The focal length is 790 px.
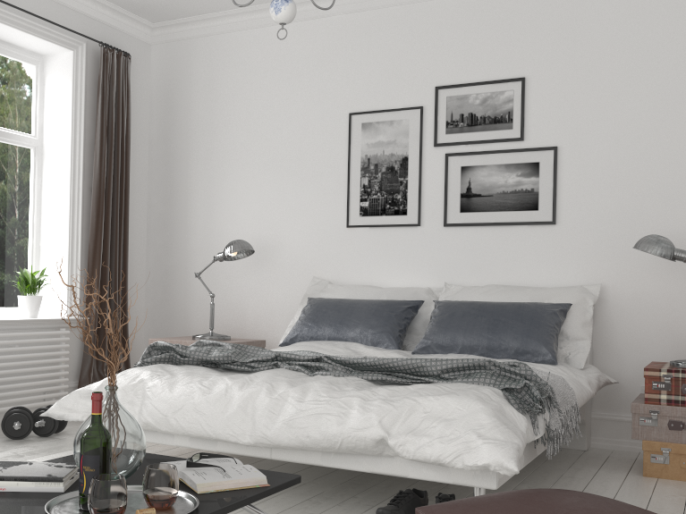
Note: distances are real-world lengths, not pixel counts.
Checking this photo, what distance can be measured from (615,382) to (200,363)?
94.5 inches

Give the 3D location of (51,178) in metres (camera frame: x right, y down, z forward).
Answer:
(-2.14, -0.58, 5.76)

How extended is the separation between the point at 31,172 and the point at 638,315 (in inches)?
168

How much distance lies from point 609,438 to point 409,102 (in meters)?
2.53

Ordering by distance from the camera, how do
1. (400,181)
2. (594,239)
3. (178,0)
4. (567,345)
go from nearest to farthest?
(567,345) → (594,239) → (400,181) → (178,0)

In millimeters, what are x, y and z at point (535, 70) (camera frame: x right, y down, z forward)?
(1213, -1180, 5139)

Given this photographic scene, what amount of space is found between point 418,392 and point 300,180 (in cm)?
303

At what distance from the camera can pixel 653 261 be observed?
478cm

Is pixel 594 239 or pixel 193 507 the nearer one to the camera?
pixel 193 507

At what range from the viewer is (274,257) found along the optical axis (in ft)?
19.3

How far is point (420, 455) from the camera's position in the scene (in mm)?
2813

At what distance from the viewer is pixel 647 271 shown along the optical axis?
15.7 ft

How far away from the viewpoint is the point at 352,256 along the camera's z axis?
5605 mm

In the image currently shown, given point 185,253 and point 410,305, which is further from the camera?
point 185,253

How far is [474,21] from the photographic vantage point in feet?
17.5

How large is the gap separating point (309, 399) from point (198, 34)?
13.1 feet

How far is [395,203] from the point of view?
5484 mm

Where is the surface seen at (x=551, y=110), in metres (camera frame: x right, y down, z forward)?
(1.30, -0.92, 5.08)

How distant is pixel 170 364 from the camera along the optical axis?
12.8ft

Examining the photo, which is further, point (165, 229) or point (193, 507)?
point (165, 229)

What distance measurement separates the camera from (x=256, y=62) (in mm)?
6031

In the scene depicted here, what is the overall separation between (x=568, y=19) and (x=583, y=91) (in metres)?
0.47

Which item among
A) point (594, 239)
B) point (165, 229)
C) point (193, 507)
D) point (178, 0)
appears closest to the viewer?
point (193, 507)
